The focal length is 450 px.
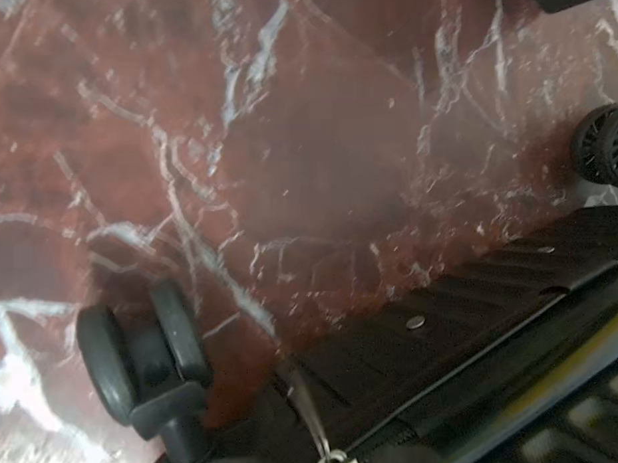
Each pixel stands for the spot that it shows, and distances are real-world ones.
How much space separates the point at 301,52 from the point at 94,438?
212 millimetres

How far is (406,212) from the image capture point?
0.907 feet

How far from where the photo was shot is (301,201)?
0.251 m

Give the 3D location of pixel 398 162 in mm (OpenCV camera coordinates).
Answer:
(55, -38, 272)

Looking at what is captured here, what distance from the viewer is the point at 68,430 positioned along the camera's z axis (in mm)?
214

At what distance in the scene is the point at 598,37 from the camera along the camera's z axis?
1.069 ft

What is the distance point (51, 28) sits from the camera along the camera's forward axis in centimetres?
20.5

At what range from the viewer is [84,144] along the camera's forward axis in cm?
21.2

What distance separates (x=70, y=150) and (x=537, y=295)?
0.724ft

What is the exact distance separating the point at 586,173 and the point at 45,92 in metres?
0.332

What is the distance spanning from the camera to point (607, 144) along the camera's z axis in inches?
11.60

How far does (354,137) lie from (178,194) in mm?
102

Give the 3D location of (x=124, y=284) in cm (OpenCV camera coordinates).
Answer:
(-8.9, 2.5, 22.0)

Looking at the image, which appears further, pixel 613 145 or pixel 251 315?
pixel 613 145

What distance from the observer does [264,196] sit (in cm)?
24.3

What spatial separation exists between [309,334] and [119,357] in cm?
10.9

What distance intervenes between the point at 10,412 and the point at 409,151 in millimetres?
243

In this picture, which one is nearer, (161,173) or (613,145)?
(161,173)

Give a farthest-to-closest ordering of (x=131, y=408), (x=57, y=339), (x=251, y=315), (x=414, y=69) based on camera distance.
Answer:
1. (x=414, y=69)
2. (x=251, y=315)
3. (x=57, y=339)
4. (x=131, y=408)

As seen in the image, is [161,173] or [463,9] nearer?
[161,173]

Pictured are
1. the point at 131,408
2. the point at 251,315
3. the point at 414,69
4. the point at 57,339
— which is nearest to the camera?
the point at 131,408

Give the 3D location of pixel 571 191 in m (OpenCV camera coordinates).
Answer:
(0.196, -0.027, 0.329)

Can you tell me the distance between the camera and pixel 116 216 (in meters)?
0.217
